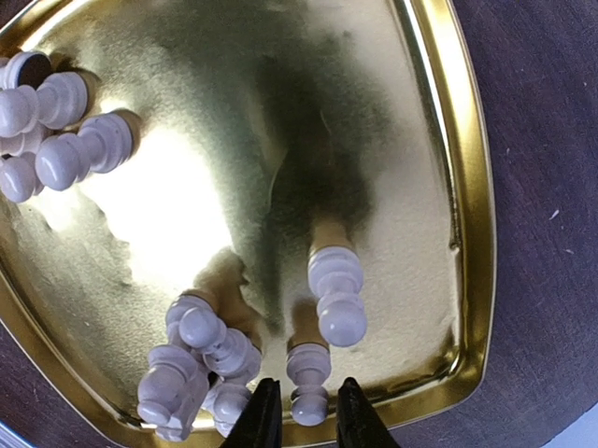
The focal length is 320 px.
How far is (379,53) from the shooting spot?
7.1 cm

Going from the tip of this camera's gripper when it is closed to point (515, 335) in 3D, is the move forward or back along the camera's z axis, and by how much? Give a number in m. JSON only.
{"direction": "forward", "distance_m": 0.021}

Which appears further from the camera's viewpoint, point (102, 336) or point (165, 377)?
point (102, 336)

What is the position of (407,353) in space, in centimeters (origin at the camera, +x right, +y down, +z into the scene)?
(3.9, 5.0, 10.8)

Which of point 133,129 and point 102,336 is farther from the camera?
point 102,336

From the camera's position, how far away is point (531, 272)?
0.10m

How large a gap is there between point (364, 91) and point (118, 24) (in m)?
0.07

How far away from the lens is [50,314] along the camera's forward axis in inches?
3.85

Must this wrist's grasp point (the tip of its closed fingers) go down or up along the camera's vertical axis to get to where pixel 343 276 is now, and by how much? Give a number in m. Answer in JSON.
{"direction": "up", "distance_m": 0.040}

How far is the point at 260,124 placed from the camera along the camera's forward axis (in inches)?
3.02

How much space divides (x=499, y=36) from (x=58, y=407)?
0.27 m

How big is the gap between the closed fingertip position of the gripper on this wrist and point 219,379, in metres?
0.03

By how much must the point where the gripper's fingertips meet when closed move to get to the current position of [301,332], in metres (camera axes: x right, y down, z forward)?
(-0.002, -0.017, 0.010)

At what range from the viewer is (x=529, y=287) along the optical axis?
0.10m

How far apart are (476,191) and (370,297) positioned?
0.151 feet

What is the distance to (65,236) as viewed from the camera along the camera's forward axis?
0.281ft

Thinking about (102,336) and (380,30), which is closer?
(380,30)

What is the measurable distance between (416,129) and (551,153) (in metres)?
0.05

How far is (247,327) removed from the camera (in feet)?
0.33

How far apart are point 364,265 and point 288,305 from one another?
0.03m

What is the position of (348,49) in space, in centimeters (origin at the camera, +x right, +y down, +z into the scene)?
(1.1, -4.3, 7.0)

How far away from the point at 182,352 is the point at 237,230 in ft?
0.12

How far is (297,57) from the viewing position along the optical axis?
0.07 meters

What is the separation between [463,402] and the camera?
130 mm

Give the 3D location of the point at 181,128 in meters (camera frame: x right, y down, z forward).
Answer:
(-0.032, -0.024, 0.076)
